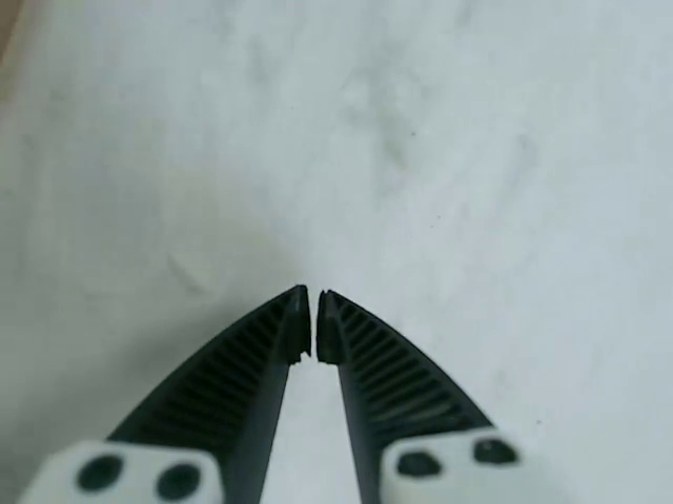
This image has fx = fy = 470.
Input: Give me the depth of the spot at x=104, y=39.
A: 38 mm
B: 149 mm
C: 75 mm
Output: B
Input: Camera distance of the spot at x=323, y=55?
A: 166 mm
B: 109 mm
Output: A
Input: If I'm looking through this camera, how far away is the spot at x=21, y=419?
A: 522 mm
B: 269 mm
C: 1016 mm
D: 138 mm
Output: D
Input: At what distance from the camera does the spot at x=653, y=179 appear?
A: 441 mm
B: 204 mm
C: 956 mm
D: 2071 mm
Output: B
